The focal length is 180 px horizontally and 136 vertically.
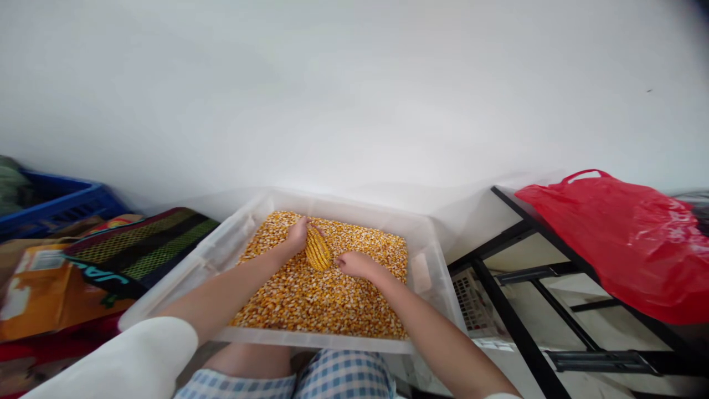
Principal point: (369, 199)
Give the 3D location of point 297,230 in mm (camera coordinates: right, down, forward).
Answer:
(-178, 100, 432)

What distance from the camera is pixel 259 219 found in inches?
18.44

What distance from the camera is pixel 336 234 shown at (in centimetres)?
54.9

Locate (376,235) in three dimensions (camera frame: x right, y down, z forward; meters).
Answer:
(0.024, 0.156, 0.582)

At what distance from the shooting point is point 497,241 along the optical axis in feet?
1.54

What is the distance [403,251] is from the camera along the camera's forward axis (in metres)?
0.58

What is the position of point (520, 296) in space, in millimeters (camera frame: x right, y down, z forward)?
(681, 581, 792)

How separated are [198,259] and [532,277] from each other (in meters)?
0.68

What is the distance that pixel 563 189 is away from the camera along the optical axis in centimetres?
30.6

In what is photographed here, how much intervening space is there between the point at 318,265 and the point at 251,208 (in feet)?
0.82

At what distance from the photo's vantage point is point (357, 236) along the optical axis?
55.8 centimetres

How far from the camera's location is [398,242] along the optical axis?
60.2 centimetres

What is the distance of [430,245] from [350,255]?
0.21 metres

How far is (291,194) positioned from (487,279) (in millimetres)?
615

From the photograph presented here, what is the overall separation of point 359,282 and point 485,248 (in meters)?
0.37

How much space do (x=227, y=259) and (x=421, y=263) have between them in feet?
1.55

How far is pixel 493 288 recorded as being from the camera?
442 mm

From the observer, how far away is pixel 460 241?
0.68 m
